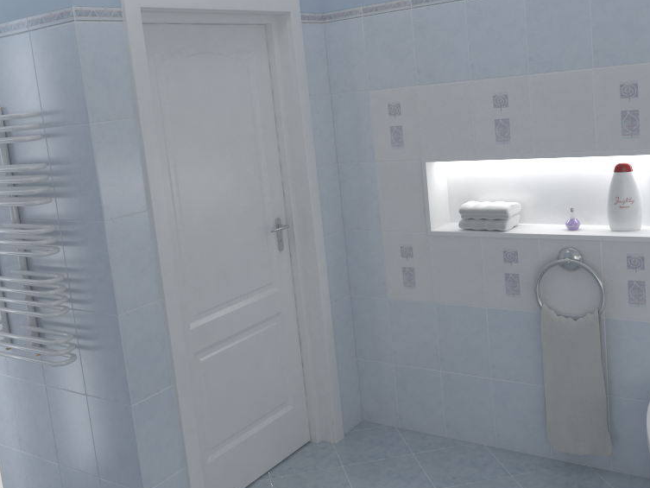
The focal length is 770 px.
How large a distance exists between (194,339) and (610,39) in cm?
200

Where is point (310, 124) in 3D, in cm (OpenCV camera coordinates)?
(-7, -55, 350)

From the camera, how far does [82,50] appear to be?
2.48 metres

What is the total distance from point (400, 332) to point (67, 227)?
1.71m

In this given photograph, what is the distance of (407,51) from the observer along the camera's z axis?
337cm

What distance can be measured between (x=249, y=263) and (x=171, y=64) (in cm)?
94

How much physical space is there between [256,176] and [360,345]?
1.06 m

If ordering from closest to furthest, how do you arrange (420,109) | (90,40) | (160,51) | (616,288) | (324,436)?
1. (90,40)
2. (160,51)
3. (616,288)
4. (420,109)
5. (324,436)

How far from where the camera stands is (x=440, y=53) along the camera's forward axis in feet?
10.8

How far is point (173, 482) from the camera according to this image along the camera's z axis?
2.90m

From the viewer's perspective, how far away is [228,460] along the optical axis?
331 cm

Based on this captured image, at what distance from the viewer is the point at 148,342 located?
9.07 feet

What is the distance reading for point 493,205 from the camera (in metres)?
3.35

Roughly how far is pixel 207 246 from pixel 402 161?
39.1 inches

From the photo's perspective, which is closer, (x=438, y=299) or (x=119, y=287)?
(x=119, y=287)

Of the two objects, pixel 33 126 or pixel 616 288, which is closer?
pixel 33 126

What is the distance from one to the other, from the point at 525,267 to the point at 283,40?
1.46m

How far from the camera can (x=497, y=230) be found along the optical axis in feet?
11.1

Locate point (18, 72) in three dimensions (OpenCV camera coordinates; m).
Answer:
(-1.09, -0.61, 2.68)

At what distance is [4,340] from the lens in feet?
10.0

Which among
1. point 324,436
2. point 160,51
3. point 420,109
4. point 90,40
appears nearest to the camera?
point 90,40

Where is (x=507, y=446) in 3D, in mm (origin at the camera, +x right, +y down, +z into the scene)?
(825, 914, 3542)

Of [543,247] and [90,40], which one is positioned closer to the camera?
[90,40]
